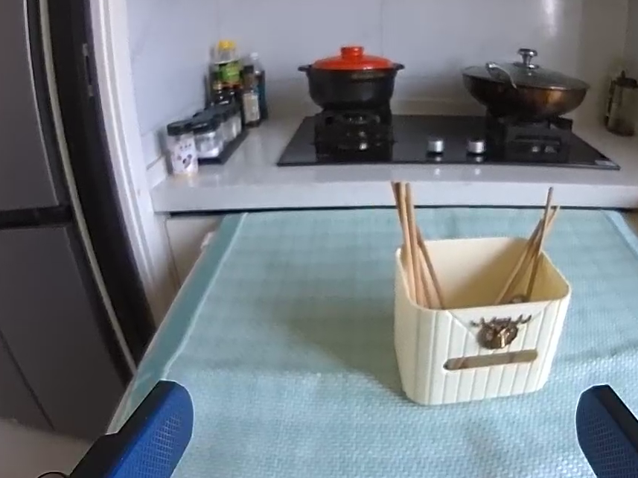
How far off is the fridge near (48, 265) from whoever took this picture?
32.8 inches.
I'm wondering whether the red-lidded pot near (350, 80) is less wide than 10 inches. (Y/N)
Y
